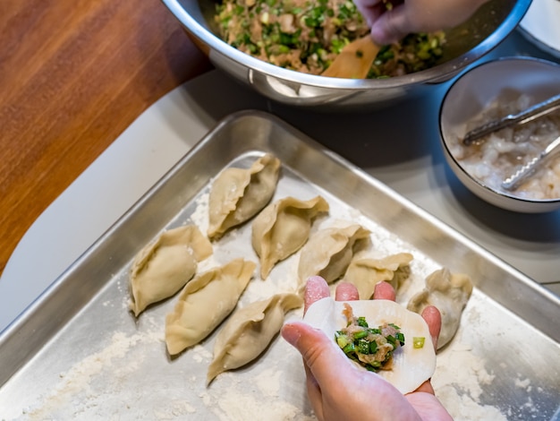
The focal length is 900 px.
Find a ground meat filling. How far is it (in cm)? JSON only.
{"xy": [369, 341], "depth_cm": 69.4}
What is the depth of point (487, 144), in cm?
84.9
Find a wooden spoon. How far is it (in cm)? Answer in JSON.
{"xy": [353, 59], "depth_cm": 81.7}
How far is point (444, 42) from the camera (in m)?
0.874
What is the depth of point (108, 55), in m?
0.945
